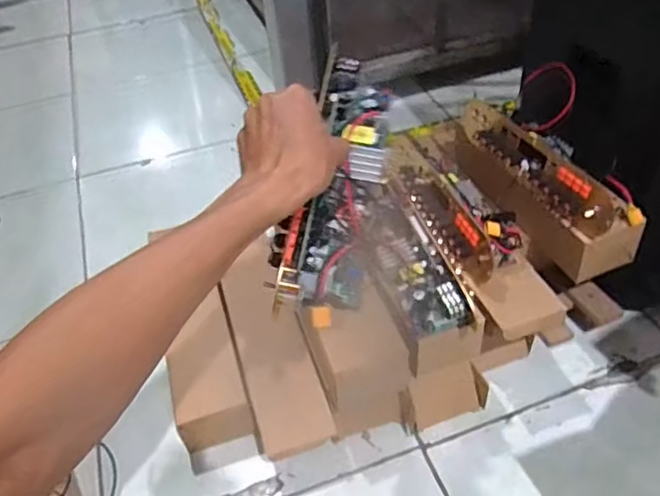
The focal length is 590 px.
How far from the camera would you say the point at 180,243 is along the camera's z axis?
0.365 meters

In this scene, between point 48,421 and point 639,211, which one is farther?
point 639,211

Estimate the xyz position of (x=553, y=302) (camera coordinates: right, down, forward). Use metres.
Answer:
(0.274, 0.067, 0.720)

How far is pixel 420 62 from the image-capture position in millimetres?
1319

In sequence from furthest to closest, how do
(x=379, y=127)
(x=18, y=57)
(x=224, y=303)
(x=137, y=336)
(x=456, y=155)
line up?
1. (x=18, y=57)
2. (x=456, y=155)
3. (x=224, y=303)
4. (x=379, y=127)
5. (x=137, y=336)

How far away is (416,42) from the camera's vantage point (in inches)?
51.29

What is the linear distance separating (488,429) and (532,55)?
1.658 feet

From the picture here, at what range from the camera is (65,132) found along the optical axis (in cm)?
132.8

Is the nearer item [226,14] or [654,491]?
[654,491]

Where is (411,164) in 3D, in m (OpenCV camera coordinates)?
(0.118, -0.122, 0.858)

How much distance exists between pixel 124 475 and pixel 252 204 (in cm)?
52.7

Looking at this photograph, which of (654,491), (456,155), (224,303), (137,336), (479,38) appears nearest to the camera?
(137,336)

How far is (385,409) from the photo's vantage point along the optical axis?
2.544ft

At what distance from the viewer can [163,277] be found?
1.150 ft

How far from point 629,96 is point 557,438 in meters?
0.429

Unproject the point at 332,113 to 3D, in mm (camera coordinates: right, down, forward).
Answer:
(2, -124, 543)

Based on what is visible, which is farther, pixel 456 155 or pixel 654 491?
pixel 456 155

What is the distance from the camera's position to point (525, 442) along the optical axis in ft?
2.438

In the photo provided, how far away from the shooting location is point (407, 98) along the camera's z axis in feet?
4.256

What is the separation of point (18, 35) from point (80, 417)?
1735mm

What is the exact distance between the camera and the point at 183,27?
1793mm

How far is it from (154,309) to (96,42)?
1571mm

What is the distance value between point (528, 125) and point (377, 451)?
48.6 centimetres
